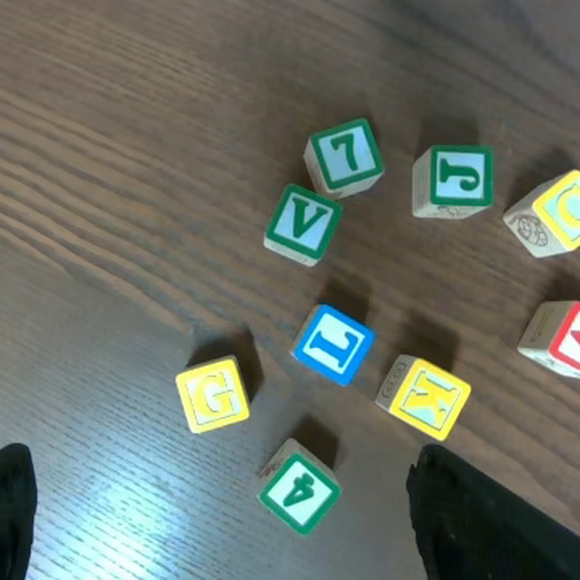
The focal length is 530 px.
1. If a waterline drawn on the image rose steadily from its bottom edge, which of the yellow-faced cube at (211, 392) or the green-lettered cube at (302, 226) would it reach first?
the yellow-faced cube
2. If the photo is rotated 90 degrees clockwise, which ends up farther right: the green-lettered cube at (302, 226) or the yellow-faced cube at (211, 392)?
the green-lettered cube
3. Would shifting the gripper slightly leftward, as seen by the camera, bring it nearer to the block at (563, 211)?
no
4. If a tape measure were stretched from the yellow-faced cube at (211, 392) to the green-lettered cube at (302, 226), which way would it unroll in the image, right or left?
right
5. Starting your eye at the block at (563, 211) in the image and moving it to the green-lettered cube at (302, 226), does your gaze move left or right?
left
